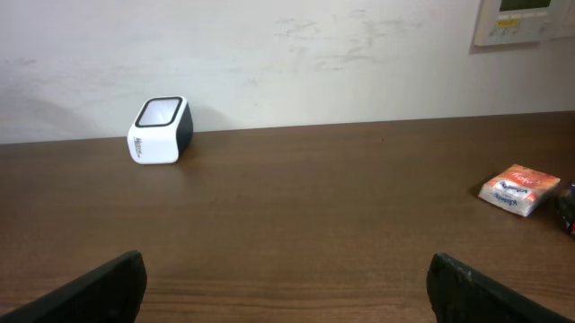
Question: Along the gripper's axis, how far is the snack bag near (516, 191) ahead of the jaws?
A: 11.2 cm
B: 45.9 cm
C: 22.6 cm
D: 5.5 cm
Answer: C: 22.6 cm

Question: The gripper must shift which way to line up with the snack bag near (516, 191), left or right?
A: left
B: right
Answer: B: right

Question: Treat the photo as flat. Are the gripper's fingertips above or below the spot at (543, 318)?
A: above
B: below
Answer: A: above

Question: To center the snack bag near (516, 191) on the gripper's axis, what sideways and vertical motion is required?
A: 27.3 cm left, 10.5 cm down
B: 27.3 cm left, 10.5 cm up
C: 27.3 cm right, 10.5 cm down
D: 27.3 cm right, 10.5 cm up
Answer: C: 27.3 cm right, 10.5 cm down

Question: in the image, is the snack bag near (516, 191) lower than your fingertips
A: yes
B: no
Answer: B: no

